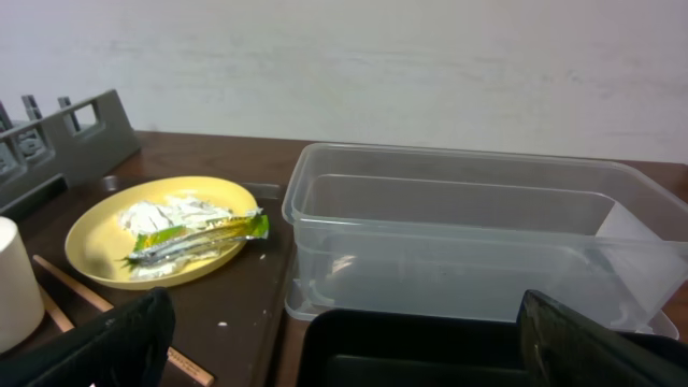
Estimate the distance between the camera and point x=357, y=90.
56.9cm
Work out how far point x=147, y=180 is from the camera's viewpoint.
46.7cm
Determine whether point x=109, y=220 or point x=543, y=152 is closer to the camera.
Point x=109, y=220
Depth check: is point x=303, y=286 in front of point x=227, y=55 from the camera's point of view?
Yes
Point x=58, y=288 closer than 50cm to the lens?
Yes
How long would a straight line from point x=58, y=288 to point x=543, y=152 be?
68.0cm
